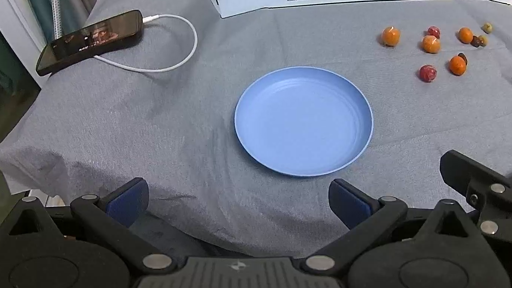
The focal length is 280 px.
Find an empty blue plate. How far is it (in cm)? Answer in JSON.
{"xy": [304, 125], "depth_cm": 39.9}
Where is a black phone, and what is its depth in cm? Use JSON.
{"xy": [90, 46], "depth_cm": 31.8}
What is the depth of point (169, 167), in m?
0.28
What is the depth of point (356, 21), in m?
0.56
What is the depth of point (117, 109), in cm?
27.9
